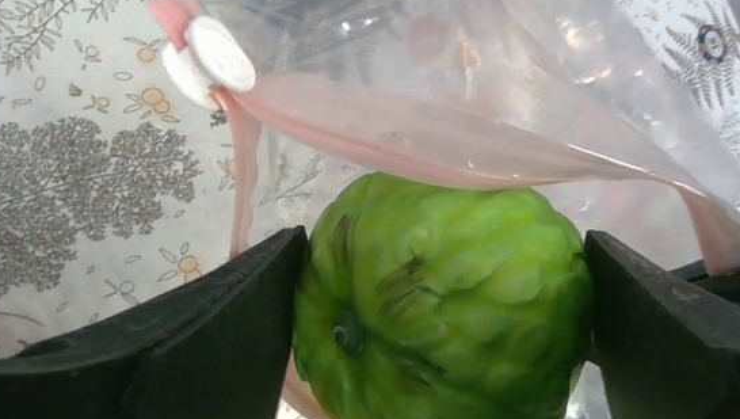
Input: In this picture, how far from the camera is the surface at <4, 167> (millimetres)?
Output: Roughly 315 millimetres.
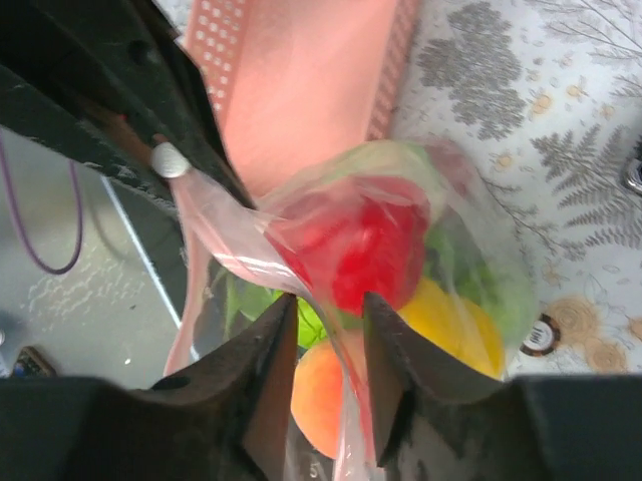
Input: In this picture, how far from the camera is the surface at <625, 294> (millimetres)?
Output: Roughly 356 millimetres.
